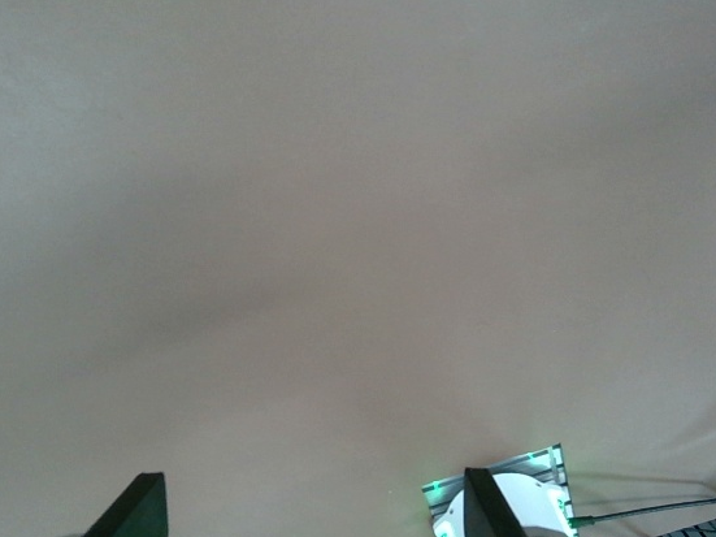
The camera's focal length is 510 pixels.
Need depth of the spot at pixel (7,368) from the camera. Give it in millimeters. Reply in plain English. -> In camera coordinates, the spot at pixel (7,368) has a depth of 537 mm.
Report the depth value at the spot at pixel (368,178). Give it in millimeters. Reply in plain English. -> The spot at pixel (368,178) sits 493 mm from the camera.
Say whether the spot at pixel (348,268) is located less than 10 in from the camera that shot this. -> No
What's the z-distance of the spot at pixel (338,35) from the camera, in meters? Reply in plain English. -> The camera is separated from the spot at pixel (338,35) by 0.438 m.
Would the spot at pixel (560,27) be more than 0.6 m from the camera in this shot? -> No
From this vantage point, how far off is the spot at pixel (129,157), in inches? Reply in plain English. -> Relative to the camera, the spot at pixel (129,157) sits at a depth of 18.1 in.
